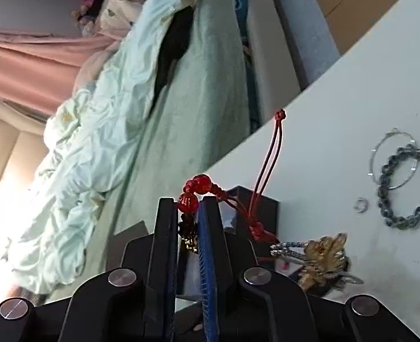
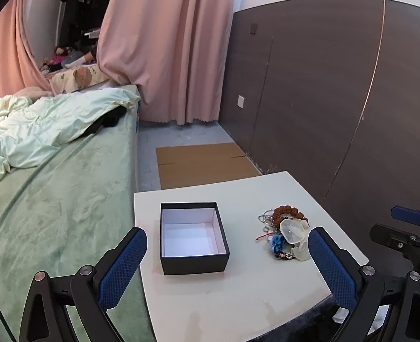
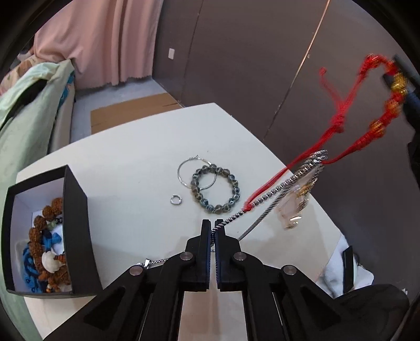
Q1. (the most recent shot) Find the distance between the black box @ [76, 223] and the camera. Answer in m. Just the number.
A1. 0.103

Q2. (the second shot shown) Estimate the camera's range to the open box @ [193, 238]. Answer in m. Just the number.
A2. 0.353

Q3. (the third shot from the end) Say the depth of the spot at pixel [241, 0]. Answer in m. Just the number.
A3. 1.090

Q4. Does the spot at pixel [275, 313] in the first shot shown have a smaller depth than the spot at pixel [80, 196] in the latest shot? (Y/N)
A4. Y

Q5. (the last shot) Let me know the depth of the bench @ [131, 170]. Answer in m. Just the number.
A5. 0.191

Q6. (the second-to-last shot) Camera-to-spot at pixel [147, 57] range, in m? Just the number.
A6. 1.367

